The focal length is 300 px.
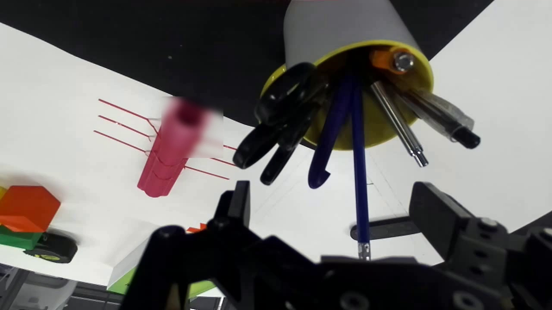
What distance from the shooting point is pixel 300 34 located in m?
0.185

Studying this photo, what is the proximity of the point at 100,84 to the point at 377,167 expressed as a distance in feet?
1.062

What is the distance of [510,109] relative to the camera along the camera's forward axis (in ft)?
0.969

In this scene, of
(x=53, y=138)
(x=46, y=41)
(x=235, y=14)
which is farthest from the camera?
(x=53, y=138)

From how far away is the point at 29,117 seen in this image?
32.6 centimetres

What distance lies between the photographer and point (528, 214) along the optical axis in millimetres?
440

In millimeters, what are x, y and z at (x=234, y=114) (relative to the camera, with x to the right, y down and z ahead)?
(-39, -42, 307)

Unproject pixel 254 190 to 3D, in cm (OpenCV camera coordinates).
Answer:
(-2.5, 5.1, 42.0)

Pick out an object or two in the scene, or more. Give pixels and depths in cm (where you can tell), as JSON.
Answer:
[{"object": "blue pencil", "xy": [360, 181]}, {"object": "dark blue pen", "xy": [323, 155], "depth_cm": 18.2}, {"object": "cup stand black scissors", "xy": [286, 92]}, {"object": "white cup", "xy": [345, 26], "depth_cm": 15.7}, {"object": "silver pen", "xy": [399, 125], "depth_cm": 17.4}]

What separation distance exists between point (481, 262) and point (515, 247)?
0.092ft

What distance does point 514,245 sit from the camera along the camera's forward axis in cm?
10.6

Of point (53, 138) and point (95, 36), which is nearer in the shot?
point (95, 36)

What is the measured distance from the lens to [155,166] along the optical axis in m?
0.349

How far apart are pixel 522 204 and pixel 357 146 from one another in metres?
0.397

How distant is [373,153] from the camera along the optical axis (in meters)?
0.351

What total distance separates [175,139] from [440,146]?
29.5 cm

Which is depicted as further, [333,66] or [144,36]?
[144,36]

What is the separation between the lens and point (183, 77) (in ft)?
0.903
